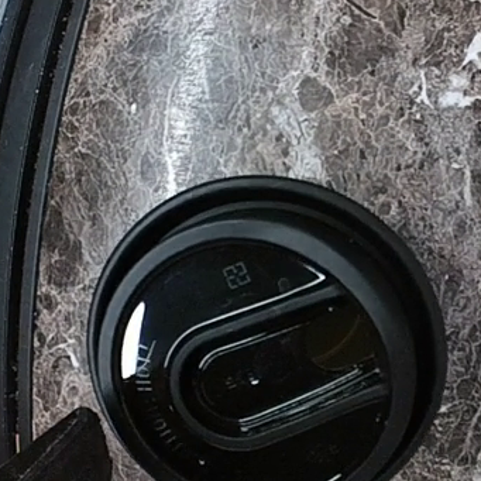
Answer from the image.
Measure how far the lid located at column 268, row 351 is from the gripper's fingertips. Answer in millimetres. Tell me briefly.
The lid located at column 268, row 351 is located 22 millimetres from the end effector's fingertips.
